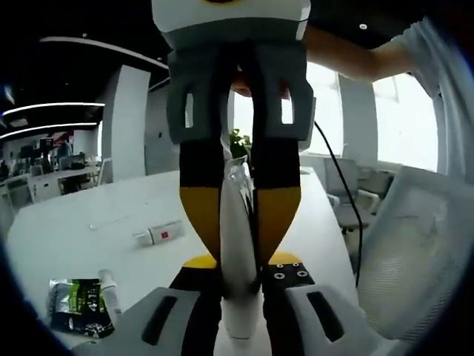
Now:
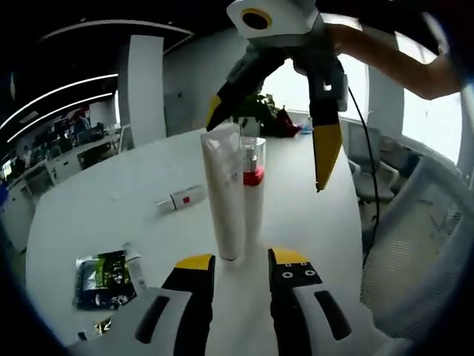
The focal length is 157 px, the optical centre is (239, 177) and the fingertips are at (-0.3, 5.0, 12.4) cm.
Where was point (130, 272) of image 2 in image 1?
[106, 301]
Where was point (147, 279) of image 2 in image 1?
[124, 308]
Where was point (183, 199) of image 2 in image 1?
[161, 234]
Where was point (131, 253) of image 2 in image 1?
[107, 281]
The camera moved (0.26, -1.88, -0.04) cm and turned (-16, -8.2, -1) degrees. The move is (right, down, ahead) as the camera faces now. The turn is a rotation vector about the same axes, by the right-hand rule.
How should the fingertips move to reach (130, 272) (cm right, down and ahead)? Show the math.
In image 1: (106, 301)
Lens distortion: too large to triangulate
Estimated depth ≈ 14.6 cm
Right of the camera ≈ -15.0 cm
Down from the camera ≈ 12.9 cm
Offset = (right, down, depth) - fingertips = (-15.0, 12.9, 14.6) - (-0.3, 5.0, 12.4) = (-14.7, 7.9, 2.2) cm
Between the fingers? no
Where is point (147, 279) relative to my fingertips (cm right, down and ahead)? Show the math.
In image 1: (124, 308)
Lens distortion: too large to triangulate
Estimated depth ≈ 16.7 cm
Right of the camera ≈ -13.7 cm
Down from the camera ≈ 15.0 cm
Offset = (right, down, depth) - fingertips = (-13.7, 15.0, 16.7) - (-0.3, 5.0, 12.4) = (-13.4, 10.0, 4.3) cm
Between the fingers? no
